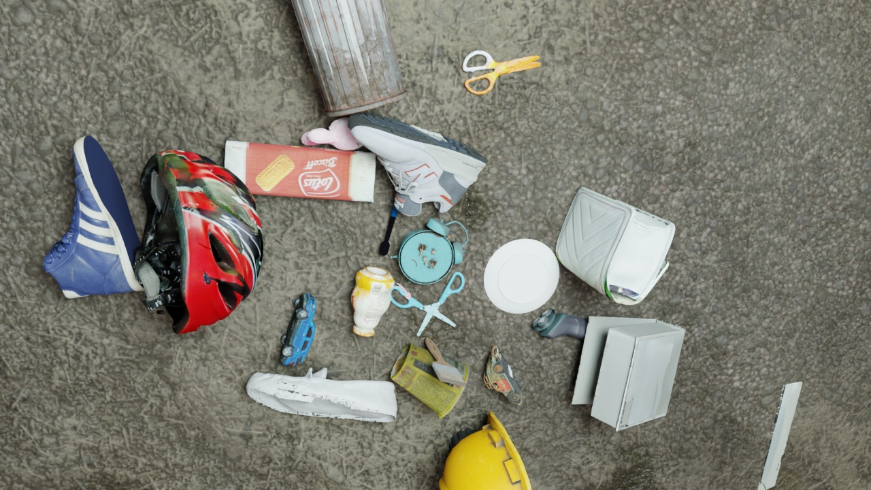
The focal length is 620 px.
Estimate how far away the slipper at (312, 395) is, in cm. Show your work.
Edge pixels: (246, 385), (396, 399)
True size across the view ≈ 24.8 cm
Size in the image = √((396 - 246)² + (399 - 385)²) = 151 px
Depth = focal length × true size / size in the image = 620 × 24.8 / 151 = 101.8 cm
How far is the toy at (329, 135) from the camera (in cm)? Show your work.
Edge pixels: (301, 142), (348, 122)
True size across the view ≈ 7.5 cm
Size in the image = √((348 - 301)² + (142 - 122)²) = 51 px
Depth = focal length × true size / size in the image = 620 × 7.5 / 51 = 91.2 cm
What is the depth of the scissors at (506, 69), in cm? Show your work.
Edge pixels: (462, 64), (541, 64)
True size across the view ≈ 12.2 cm
Size in the image = 541 - 462 = 79 px
Depth = focal length × true size / size in the image = 620 × 12.2 / 79 = 95.7 cm
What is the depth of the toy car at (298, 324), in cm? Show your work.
Edge pixels: (310, 293), (286, 365)
True size across the view ≈ 12.1 cm
Size in the image = √((310 - 286)² + (365 - 293)²) = 76 px
Depth = focal length × true size / size in the image = 620 × 12.1 / 76 = 98.7 cm
